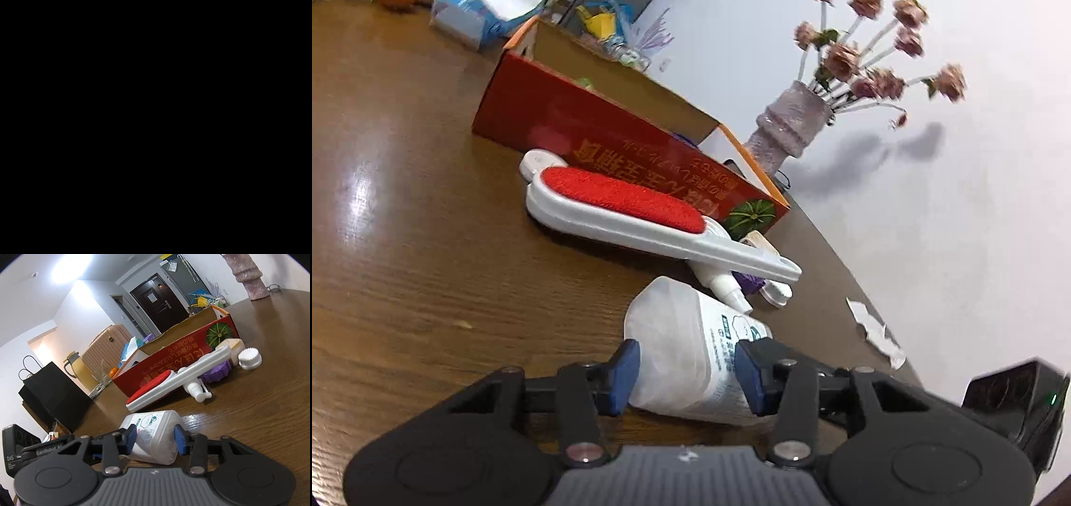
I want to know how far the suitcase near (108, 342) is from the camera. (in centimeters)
68.3 centimetres.
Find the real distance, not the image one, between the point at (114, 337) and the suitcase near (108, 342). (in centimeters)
4.6 centimetres.
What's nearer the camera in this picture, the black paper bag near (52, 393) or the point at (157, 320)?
The black paper bag near (52, 393).
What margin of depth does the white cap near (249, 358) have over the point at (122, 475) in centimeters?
12.5 centimetres.
